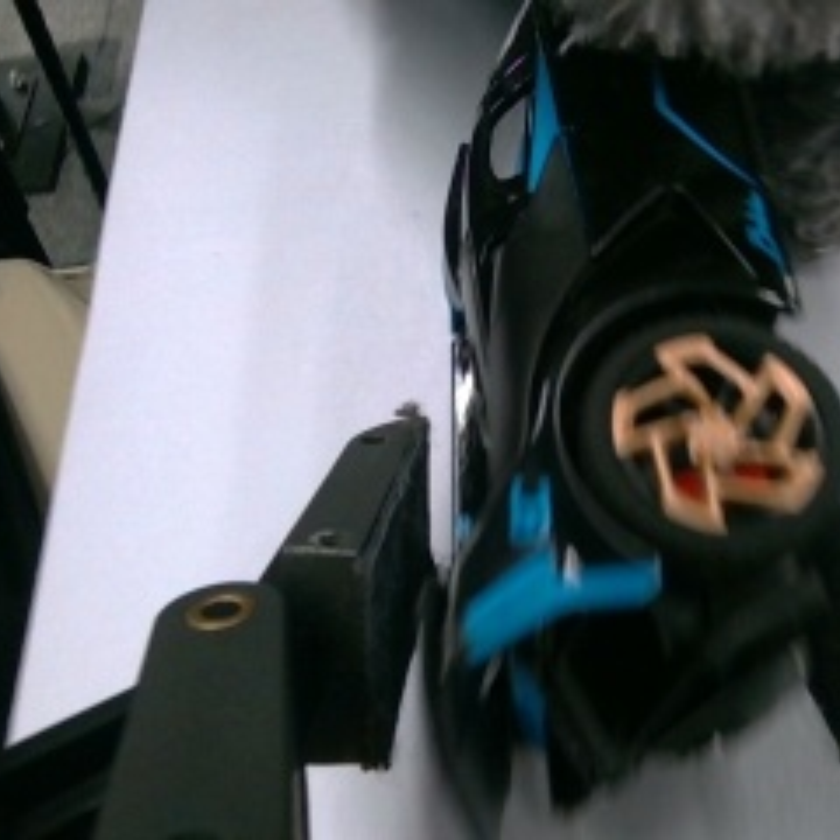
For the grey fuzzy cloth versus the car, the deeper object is the grey fuzzy cloth.
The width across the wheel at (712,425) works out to 1.9 centimeters.
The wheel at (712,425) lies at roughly 5.4 centimeters from the camera.
